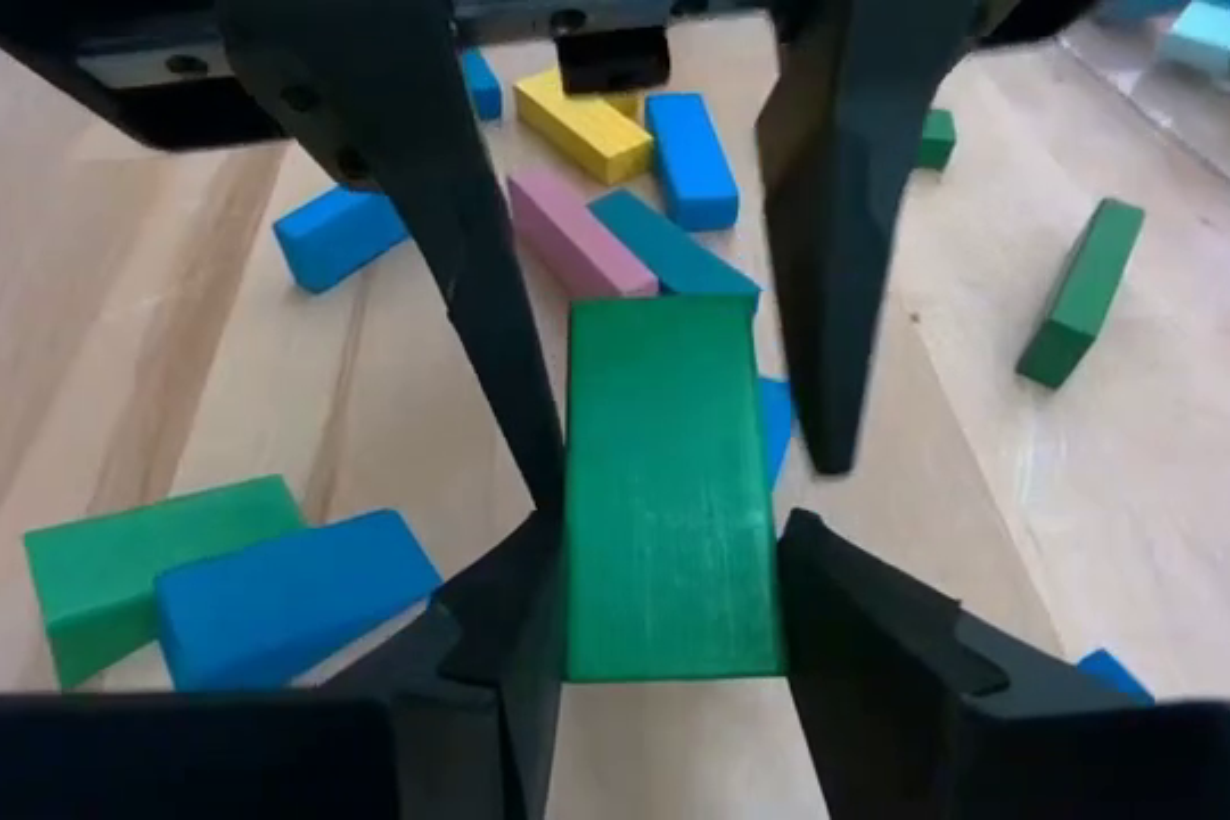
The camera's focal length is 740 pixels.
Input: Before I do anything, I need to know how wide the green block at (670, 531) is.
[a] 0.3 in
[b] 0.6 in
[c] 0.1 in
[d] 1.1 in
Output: d
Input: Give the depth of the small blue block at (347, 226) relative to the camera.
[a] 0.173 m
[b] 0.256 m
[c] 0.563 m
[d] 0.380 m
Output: b
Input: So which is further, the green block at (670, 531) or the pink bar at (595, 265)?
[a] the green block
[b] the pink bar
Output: b
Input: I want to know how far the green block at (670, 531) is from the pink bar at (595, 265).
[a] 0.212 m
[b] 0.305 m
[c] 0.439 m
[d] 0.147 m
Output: d
